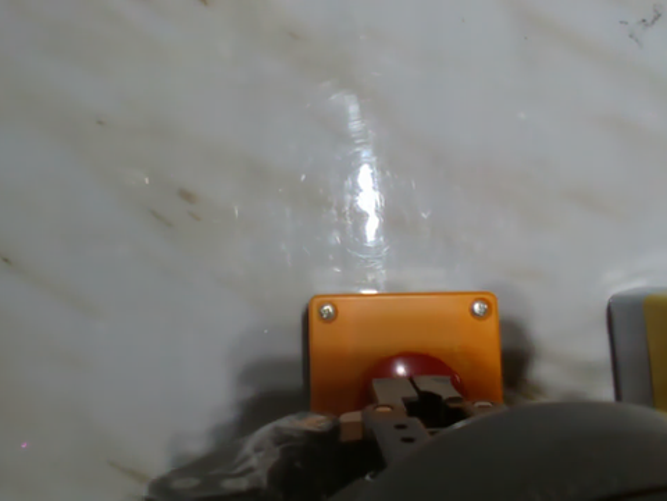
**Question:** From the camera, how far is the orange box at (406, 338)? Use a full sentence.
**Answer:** Looking through the camera, the orange box at (406, 338) is about 240 millimeters away.

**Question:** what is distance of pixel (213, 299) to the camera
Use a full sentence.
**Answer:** The picture puts pixel (213, 299) at a depth of 303 millimeters.

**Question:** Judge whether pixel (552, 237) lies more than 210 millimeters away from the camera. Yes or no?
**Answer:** Yes

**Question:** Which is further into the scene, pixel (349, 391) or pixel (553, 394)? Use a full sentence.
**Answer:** In terms of distance to the camera, between pixel (349, 391) and pixel (553, 394) the larger belongs to pixel (553, 394).

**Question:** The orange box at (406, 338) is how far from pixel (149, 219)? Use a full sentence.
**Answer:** The vector from pixel (149, 219) to the orange box at (406, 338) has a length of 142 millimeters.

